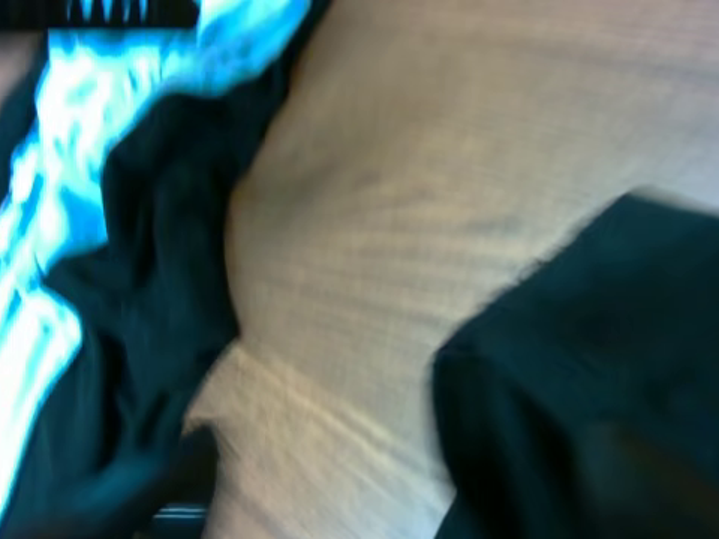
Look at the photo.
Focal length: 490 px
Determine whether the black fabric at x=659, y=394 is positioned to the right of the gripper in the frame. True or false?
True
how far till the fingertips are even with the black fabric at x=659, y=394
8 cm
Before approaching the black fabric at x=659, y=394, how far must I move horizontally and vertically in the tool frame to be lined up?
Right 10 cm, then down 5 cm
